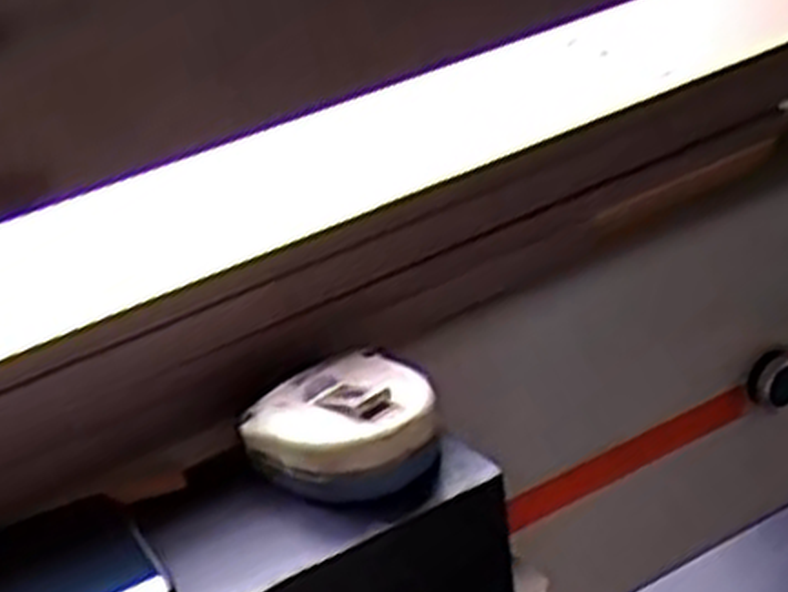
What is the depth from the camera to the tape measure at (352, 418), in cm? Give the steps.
Edge pixels: (238, 429), (441, 430)
True size across the view ≈ 7.6 cm
Size in the image = √((441 − 238)² + (430 − 429)²) = 203 px
Focal length ≈ 1240 px
Depth = focal length × true size ÷ size in the image = 1240 × 7.6 ÷ 203 = 46.4 cm
